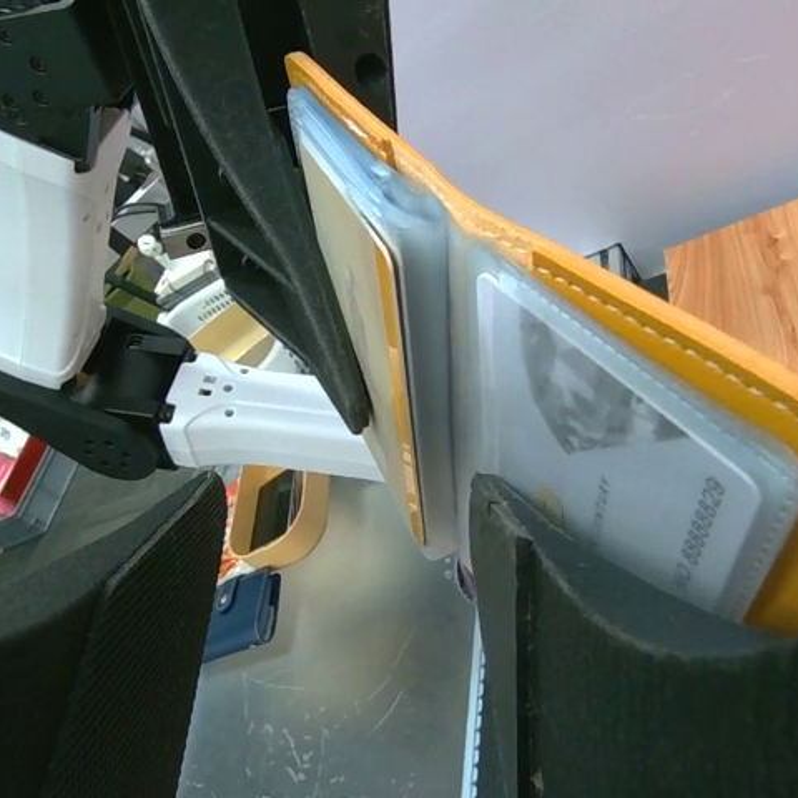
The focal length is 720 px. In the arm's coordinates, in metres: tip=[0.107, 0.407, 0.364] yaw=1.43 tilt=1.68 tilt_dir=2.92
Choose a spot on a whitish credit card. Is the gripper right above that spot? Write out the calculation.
Whitish credit card: pixel (675, 491)
Going straight down, the gripper lands: below the picture
Error right in the picture ≈ 0.061 m
Error up in the picture ≈ -0.040 m, ignoring height (the point only appears above the landing spot because of the viewpoint)
Picture right, in the arm's axes = (cos(yaw), sin(yaw)) = (cos(1.43), sin(1.43)) = (0.140, 0.990)
Picture up, in the arm's axes = (-sin(yaw), cos(yaw)) = (-0.990, 0.140)
Move = error right · picture right + error up · picture up = 0.061 · (0.140, 0.990) + (-0.040) · (-0.990, 0.140) = (0.048, 0.055) m
Target = tip + move = (0.107, 0.407) + (0.048, 0.055) = (0.155, 0.462) m
Length of the move = √(0.048² + 0.055²) = 0.073 m
Lined up (within 0.02 m)? 0.073 ≥ 0.02, so no
